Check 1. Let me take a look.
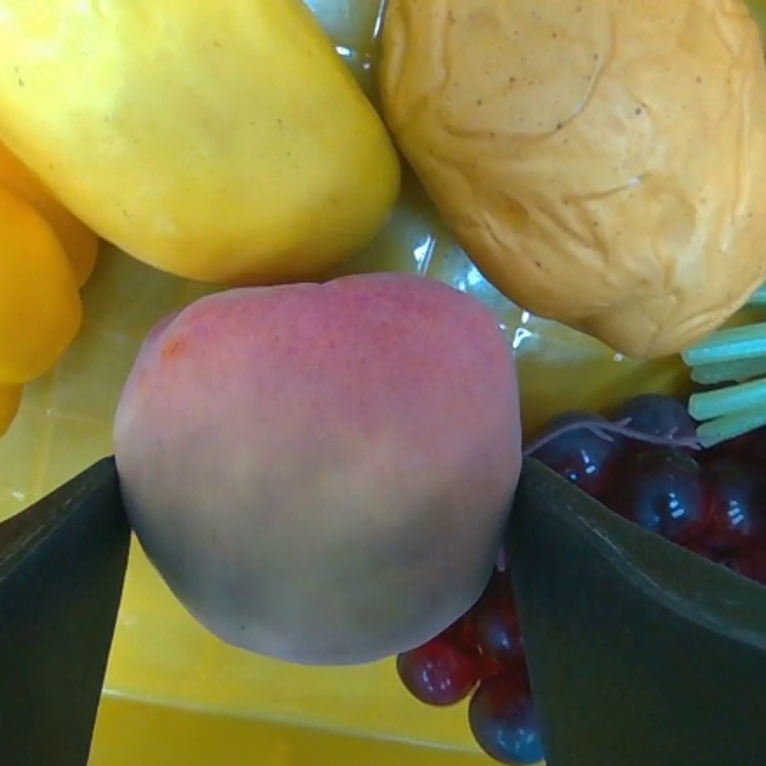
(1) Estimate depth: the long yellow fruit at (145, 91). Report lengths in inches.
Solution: Approximately 4.6 in
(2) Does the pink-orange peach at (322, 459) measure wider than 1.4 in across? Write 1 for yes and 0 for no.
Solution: 1
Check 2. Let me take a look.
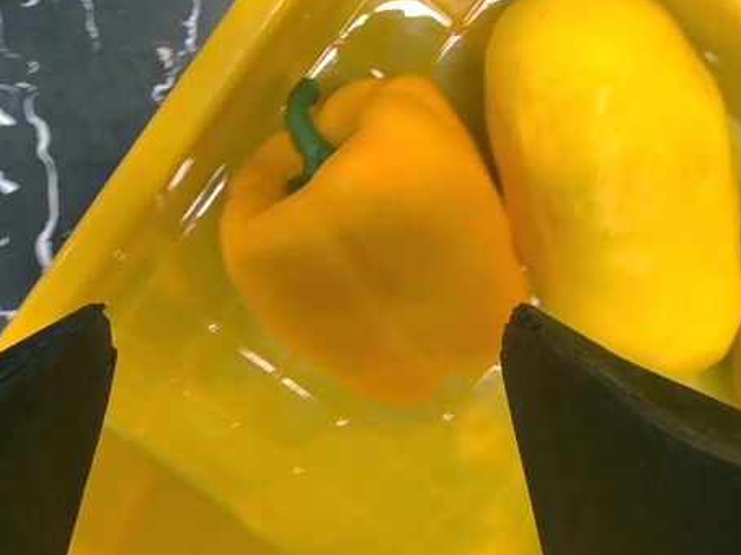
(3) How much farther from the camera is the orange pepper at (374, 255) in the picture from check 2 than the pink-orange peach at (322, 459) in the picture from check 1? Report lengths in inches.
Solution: 2.2 in
